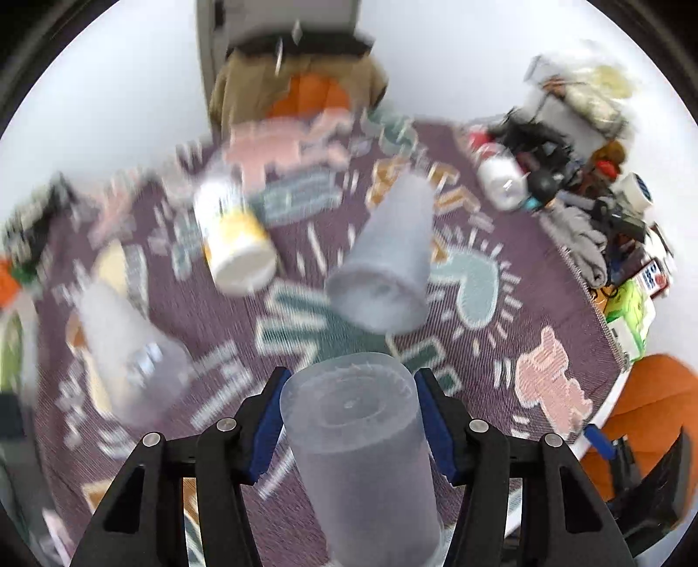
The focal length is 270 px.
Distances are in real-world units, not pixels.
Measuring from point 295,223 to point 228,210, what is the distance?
0.306 ft

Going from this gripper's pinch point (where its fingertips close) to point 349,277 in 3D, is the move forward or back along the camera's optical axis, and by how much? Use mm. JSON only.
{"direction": "forward", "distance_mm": 73}

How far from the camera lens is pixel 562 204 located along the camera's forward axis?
0.385 metres

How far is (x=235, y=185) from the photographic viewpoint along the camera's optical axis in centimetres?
25.1

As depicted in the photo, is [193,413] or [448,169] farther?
[448,169]

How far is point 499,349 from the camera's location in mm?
257

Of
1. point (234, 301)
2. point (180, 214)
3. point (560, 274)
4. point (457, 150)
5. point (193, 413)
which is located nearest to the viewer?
point (193, 413)

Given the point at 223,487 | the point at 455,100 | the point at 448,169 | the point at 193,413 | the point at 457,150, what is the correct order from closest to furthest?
the point at 223,487 < the point at 193,413 < the point at 448,169 < the point at 457,150 < the point at 455,100

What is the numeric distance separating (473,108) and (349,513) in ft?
3.705

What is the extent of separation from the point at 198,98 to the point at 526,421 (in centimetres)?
179.1

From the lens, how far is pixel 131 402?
18.3 cm

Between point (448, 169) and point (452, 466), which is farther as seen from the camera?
point (448, 169)

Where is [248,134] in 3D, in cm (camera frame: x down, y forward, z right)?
(-25.2, 32.3, -15.4)

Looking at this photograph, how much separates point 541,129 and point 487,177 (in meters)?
0.186

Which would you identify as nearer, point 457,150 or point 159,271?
point 159,271

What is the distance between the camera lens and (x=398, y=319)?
0.229m

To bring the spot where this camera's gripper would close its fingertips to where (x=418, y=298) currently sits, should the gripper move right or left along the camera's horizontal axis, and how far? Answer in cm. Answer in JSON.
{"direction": "right", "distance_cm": 4.9}

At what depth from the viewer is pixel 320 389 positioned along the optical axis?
0.107 m

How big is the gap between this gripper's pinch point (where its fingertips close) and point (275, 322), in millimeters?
134

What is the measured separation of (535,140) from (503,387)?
49.6 cm

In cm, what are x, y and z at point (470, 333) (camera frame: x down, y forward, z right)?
(3.2, 26.3, 12.6)

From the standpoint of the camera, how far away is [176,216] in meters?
0.287

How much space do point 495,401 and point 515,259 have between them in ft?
0.661

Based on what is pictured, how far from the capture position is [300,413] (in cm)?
9.6

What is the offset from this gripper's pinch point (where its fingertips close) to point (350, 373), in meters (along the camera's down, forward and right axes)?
(-0.004, -0.015, 0.000)

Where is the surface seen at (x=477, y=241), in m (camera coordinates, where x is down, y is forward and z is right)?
(-0.082, 0.325, 0.168)

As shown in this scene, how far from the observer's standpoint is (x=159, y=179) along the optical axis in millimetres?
288
